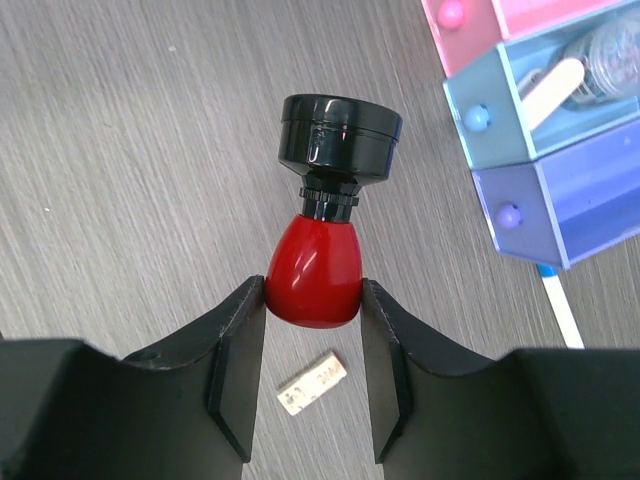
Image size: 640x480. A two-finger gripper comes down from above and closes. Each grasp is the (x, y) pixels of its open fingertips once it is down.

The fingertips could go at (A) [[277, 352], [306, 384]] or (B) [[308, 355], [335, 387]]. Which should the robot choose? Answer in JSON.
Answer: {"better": "B", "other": "finger_hits_object"}

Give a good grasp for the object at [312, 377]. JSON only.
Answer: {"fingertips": [[295, 359], [325, 400]]}

